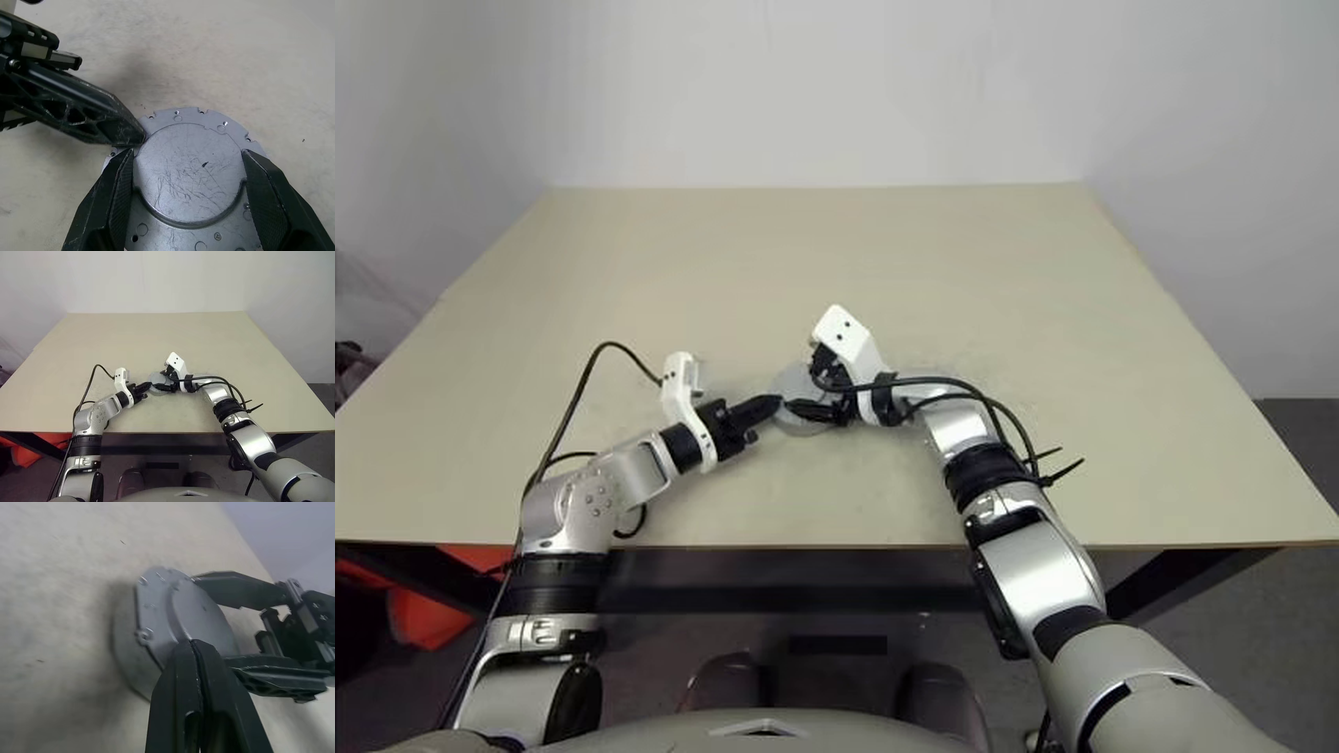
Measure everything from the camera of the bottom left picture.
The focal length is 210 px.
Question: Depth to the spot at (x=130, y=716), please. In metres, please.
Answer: 0.111 m

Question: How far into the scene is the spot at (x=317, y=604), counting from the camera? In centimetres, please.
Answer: 14.2 cm

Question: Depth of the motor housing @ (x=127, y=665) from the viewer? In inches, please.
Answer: 4.5 in

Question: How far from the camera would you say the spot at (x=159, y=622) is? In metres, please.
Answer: 0.106 m

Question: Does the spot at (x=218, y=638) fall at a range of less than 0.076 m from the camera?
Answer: no

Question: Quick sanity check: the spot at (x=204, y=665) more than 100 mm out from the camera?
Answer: no

